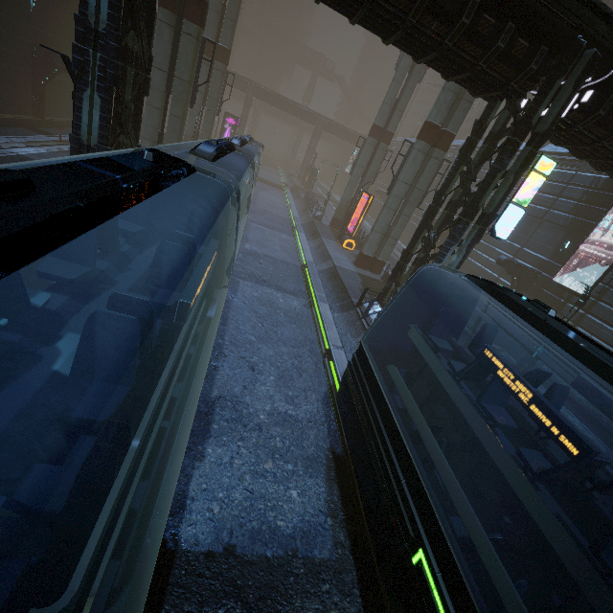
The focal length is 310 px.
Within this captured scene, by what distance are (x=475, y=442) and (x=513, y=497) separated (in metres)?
1.12

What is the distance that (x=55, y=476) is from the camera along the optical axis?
2.09 m

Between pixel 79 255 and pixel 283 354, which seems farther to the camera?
pixel 283 354

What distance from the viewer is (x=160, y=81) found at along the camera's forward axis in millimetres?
16656

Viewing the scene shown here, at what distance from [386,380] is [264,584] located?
206 inches

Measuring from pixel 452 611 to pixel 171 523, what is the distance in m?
5.03

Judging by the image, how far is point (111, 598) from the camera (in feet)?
8.91

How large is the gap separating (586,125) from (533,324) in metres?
10.5

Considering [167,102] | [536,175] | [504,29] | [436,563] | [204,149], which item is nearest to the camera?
[436,563]

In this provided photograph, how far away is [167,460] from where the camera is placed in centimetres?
390

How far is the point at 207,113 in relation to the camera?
26312mm

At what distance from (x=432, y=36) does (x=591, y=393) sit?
10.6m

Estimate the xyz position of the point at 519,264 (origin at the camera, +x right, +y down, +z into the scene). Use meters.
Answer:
(15.33, -3.00, 22.05)

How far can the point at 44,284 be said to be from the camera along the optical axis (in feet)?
24.7

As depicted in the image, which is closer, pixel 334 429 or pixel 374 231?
pixel 334 429

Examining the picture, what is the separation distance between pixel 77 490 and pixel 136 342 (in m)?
2.29

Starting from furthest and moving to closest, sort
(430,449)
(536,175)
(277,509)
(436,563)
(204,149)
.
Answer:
(536,175)
(204,149)
(277,509)
(430,449)
(436,563)

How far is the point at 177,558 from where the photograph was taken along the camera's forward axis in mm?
5648

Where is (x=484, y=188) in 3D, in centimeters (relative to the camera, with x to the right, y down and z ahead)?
(672, -447, 1159)

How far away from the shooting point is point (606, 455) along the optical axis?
42.8ft

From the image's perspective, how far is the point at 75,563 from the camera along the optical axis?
334 centimetres

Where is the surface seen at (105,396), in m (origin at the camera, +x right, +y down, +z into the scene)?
(-1.79, 0.80, 2.73)

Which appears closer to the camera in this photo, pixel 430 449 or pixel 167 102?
pixel 430 449
